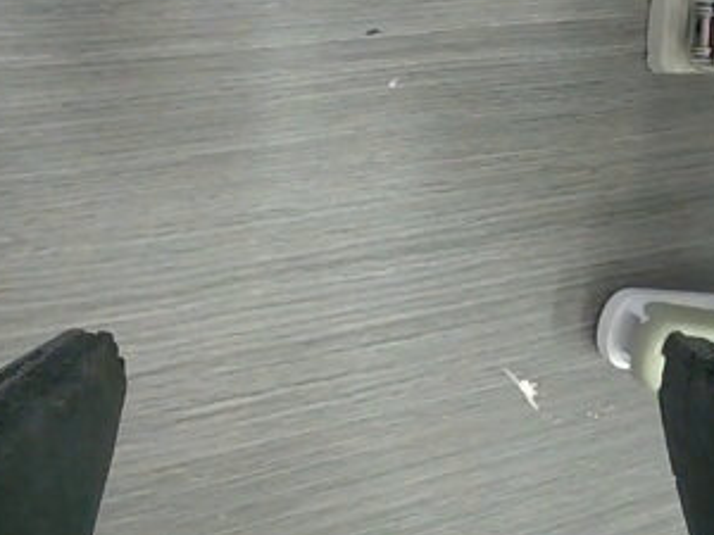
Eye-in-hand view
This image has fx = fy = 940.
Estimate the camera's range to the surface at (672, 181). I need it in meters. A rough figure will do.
roughly 0.34 meters
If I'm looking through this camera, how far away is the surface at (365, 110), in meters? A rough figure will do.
roughly 0.29 meters
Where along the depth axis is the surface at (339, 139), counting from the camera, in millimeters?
roughly 290 millimeters
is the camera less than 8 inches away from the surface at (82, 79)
no
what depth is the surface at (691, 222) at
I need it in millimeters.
roughly 347 millimeters
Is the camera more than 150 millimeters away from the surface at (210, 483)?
yes
